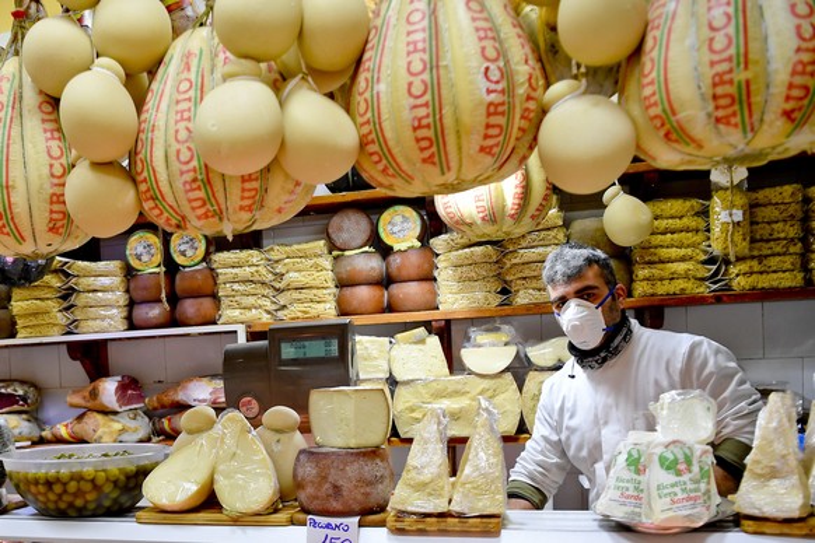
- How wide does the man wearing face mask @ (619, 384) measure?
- 0.55m
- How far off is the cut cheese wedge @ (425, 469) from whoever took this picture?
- 1.94m
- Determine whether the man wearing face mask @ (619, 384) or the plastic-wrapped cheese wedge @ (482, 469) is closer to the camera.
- The plastic-wrapped cheese wedge
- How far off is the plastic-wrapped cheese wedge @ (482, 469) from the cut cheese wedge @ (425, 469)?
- 0.10m
